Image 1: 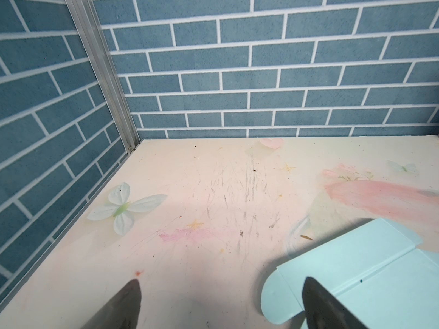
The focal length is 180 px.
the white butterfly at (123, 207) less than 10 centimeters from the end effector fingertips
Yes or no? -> no
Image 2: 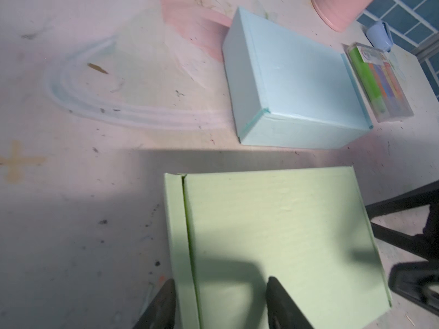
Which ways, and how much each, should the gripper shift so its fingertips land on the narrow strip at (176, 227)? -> left 2.0 centimeters, then up 2.9 centimeters, then forward 0.8 centimeters
